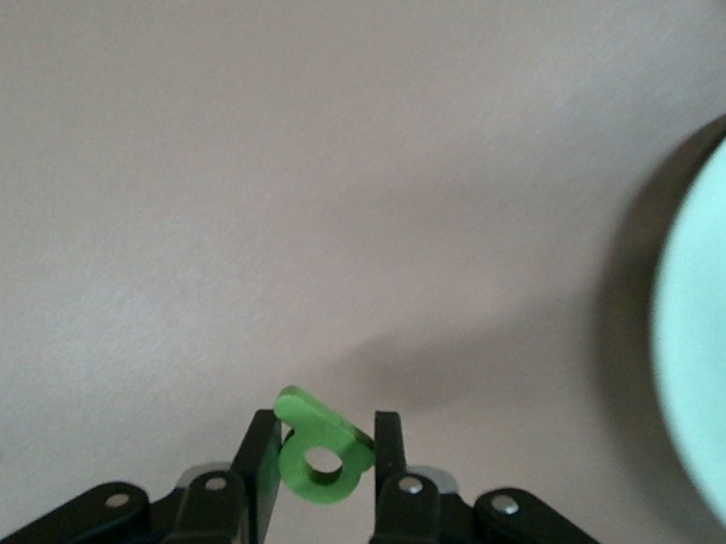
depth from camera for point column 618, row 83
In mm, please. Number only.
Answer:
199
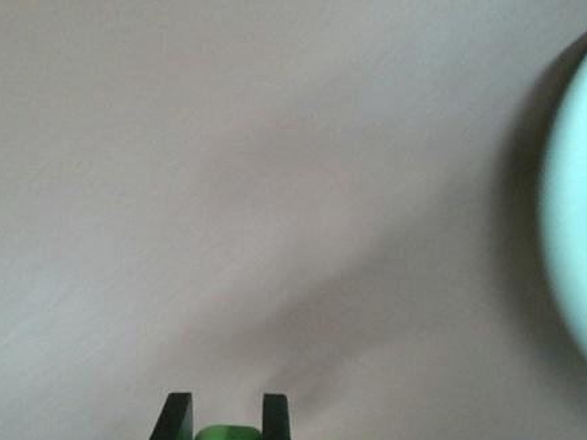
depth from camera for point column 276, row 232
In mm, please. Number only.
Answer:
214
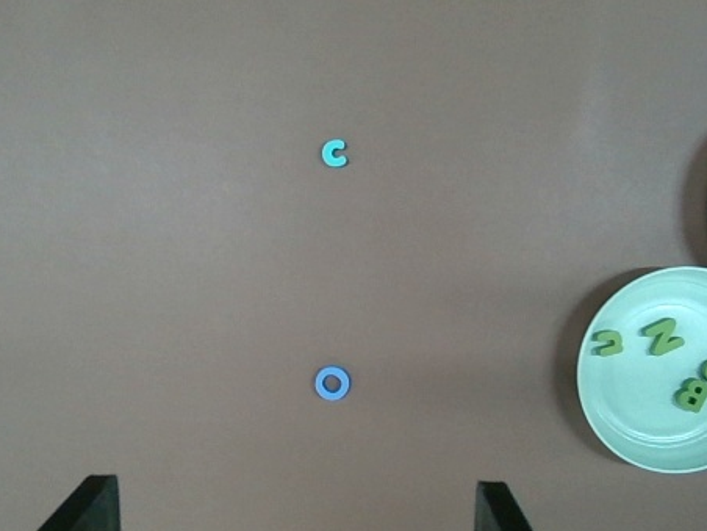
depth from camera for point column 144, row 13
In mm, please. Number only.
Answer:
561
